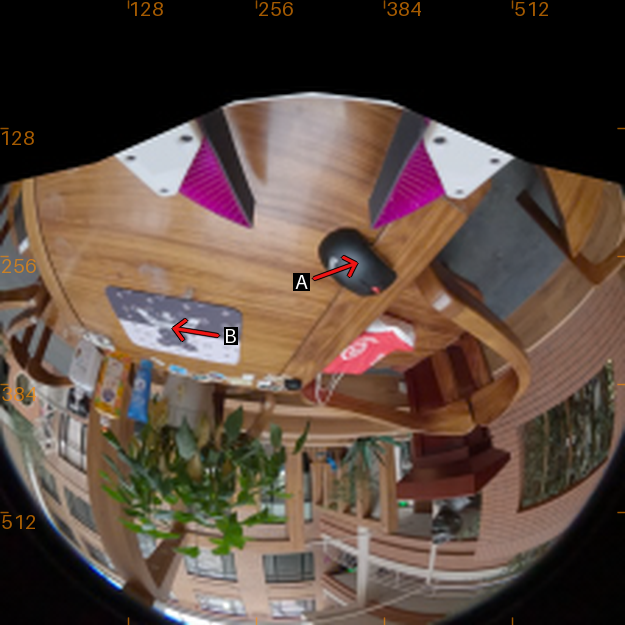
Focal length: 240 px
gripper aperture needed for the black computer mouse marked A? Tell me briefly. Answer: It's about 51 mm across.
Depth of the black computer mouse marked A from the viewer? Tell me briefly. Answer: Looks like 249 mm.
